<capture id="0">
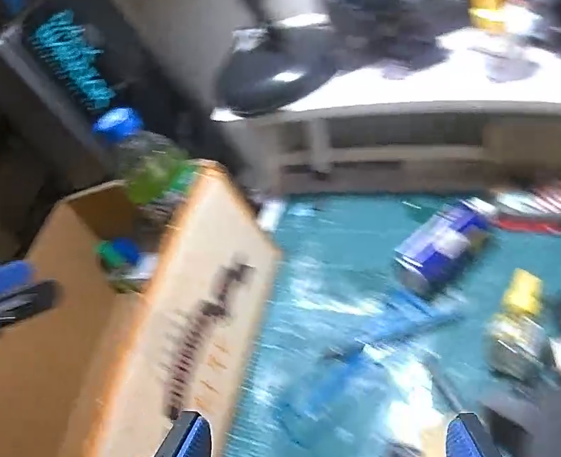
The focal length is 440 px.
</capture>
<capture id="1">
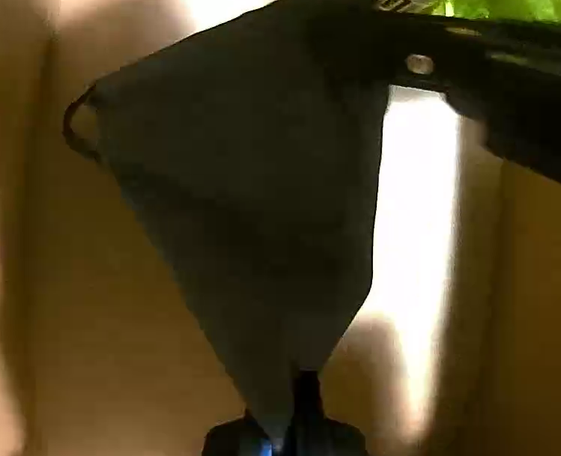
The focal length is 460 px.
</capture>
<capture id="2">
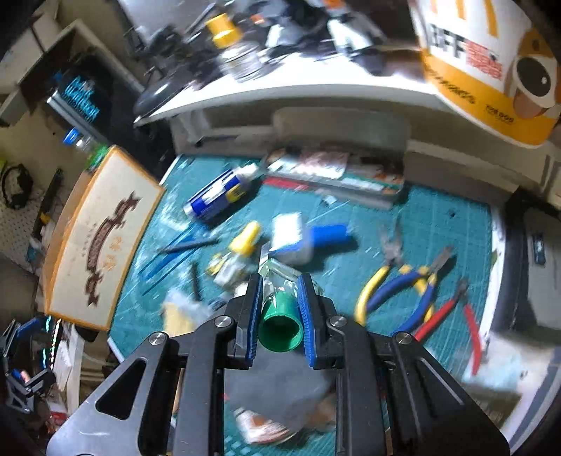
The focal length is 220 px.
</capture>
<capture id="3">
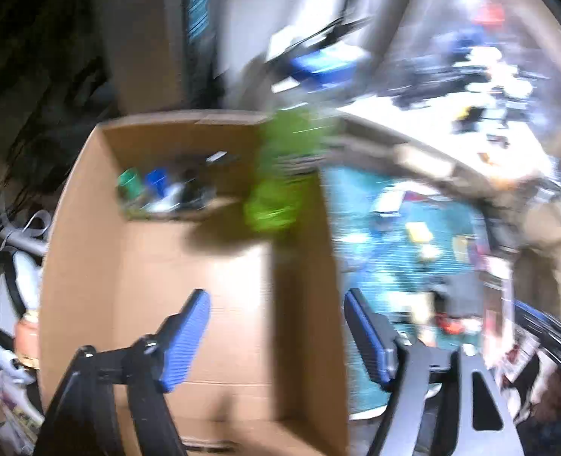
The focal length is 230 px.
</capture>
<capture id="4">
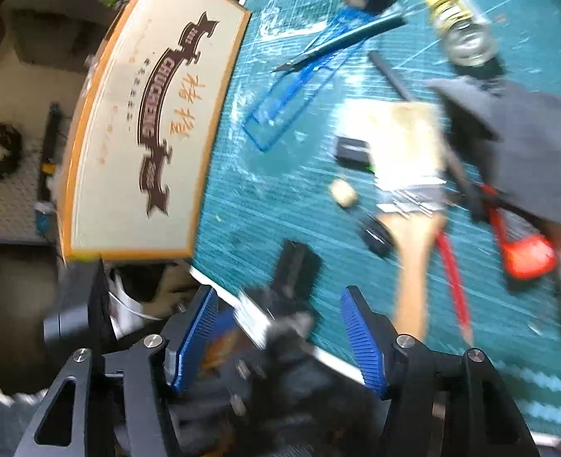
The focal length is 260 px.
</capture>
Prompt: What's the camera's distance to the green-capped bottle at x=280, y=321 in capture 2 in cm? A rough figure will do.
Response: 11

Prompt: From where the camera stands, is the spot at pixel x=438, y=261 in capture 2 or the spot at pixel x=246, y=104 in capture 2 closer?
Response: spot at pixel x=438, y=261 in capture 2

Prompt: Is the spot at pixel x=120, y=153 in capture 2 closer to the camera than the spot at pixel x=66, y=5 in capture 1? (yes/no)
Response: No

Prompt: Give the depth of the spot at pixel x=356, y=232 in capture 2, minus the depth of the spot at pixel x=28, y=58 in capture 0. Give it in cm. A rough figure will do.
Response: -15

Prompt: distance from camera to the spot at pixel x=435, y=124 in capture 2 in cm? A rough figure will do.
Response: 20

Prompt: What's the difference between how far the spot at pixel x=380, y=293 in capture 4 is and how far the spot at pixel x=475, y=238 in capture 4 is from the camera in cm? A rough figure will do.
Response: 4

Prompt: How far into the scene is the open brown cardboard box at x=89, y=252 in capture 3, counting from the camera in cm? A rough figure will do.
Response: 22

